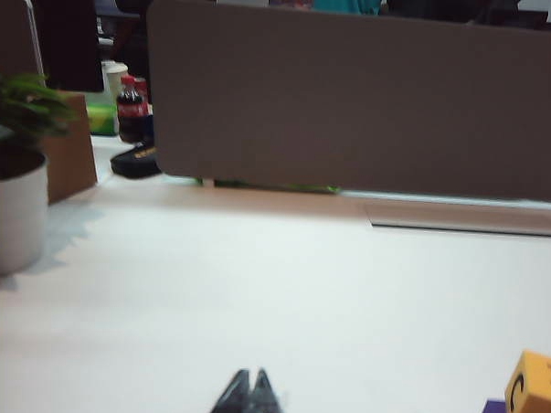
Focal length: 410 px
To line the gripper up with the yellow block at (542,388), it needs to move 19.0 centimeters right.
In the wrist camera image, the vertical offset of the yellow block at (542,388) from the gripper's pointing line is 17.6 centimeters down.
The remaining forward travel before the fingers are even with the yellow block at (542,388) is 14.4 centimeters.
